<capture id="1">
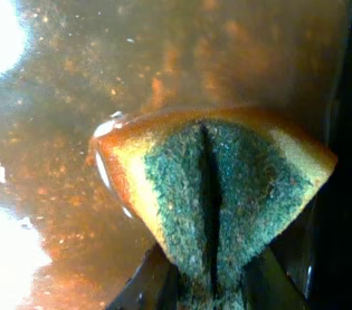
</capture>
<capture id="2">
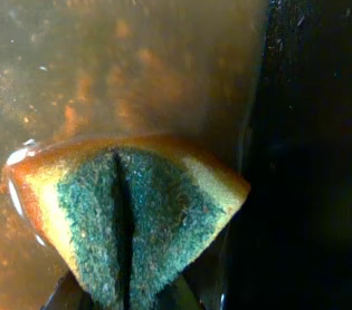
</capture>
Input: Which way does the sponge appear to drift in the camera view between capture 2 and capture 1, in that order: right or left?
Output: right
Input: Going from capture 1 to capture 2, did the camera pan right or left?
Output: right
